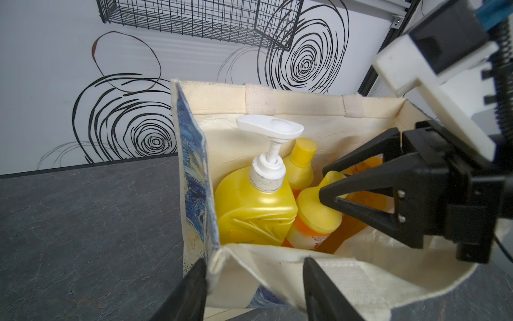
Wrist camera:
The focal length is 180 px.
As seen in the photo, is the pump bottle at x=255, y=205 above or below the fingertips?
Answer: above
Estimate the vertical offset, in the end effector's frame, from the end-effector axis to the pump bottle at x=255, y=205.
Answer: 1.1 inches down
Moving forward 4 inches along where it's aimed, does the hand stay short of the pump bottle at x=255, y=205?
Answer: no
